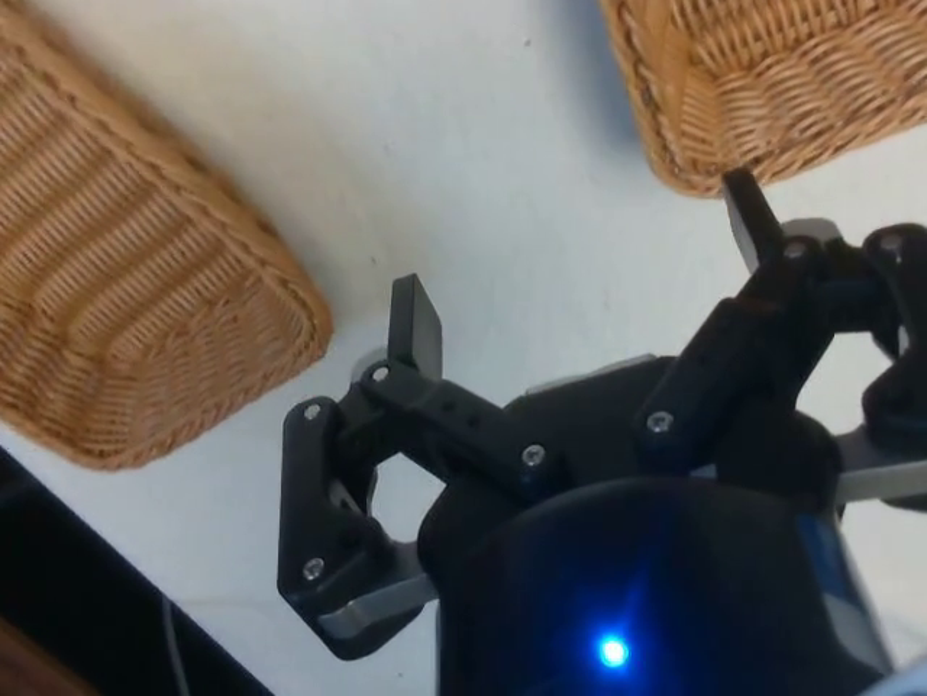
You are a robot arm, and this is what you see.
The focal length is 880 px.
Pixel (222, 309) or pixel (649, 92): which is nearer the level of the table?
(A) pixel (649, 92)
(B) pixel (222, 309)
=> (B)
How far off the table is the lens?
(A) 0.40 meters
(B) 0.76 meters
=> (A)
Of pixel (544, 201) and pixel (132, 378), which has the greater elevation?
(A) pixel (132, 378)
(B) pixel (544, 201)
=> (A)
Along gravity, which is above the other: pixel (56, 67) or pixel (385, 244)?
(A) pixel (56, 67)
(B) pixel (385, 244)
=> (A)
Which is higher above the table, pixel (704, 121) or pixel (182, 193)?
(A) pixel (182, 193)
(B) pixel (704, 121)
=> (A)
